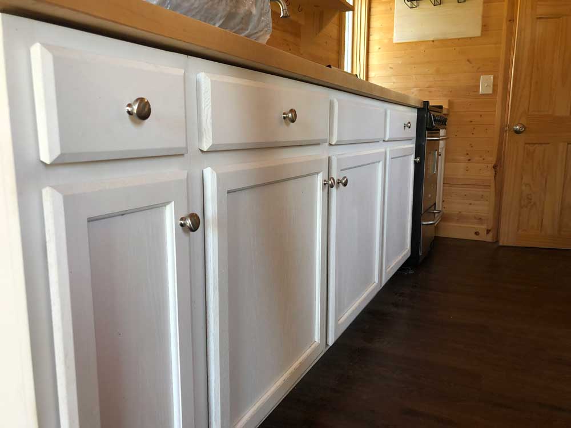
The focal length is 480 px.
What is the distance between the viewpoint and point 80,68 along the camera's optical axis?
586 millimetres

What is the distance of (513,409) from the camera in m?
1.41

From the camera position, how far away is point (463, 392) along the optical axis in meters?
1.50

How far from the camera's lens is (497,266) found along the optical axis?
2891 mm

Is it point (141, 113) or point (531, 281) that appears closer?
point (141, 113)

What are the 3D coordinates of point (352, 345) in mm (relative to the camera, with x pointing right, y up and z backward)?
(253, -496, -1811)

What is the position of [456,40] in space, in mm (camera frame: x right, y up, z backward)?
(1229, 1249, -3449)

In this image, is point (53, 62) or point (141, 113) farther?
point (141, 113)

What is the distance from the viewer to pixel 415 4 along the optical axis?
354 centimetres

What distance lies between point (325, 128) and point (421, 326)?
3.49 ft

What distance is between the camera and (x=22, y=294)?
0.56 meters

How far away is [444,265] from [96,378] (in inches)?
99.2

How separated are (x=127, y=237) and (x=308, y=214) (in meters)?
0.65

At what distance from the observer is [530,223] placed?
3.40 meters

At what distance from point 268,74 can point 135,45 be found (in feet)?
1.30

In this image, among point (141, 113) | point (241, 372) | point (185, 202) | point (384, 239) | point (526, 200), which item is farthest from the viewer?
point (526, 200)

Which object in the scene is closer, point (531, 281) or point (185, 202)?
point (185, 202)

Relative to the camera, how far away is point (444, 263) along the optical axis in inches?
115

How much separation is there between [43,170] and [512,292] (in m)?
2.38

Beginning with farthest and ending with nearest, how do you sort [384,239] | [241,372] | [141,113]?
[384,239] → [241,372] → [141,113]

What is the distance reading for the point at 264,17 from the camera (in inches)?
54.1

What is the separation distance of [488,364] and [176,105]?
145cm

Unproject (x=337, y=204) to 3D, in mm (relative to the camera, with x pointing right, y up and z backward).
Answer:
(158, 28, -1447)
